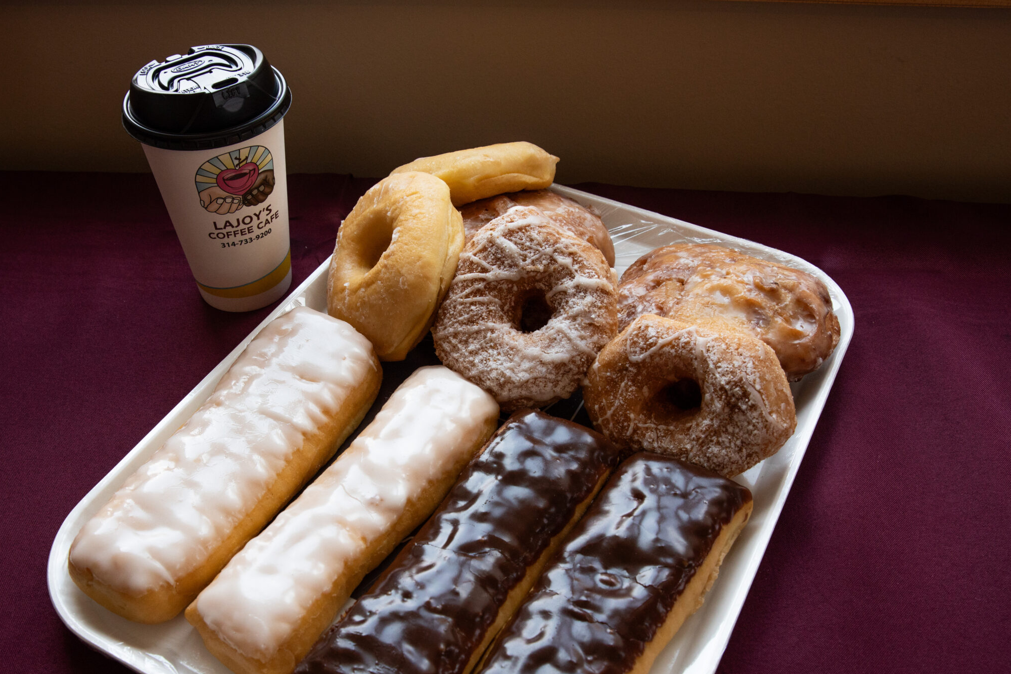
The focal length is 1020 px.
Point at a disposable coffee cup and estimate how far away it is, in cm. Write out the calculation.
Pixel: (220, 166)
Endpoints: (194, 48), (253, 308)
Size in pixels = sqrt((253 - 194)^2 + (308 - 48)^2) = 267 px
Physical size ≈ 14.3 cm
Distance from the camera = focal length * physical size / size in pixels = 1020 * 14.3 / 267 = 54.6 cm
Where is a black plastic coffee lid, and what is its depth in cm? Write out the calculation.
Pixel: (206, 98)
Endpoints: (122, 112), (285, 85)
Size in pixels = sqrt((285 - 122)^2 + (112 - 85)^2) = 165 px
Physical size ≈ 8.6 cm
Distance from the camera = focal length * physical size / size in pixels = 1020 * 8.6 / 165 = 53.2 cm
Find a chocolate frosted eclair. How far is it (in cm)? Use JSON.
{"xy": [586, 639], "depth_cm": 44.5}
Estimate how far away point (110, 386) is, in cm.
61.8
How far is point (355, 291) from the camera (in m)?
0.559
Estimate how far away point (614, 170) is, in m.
0.767
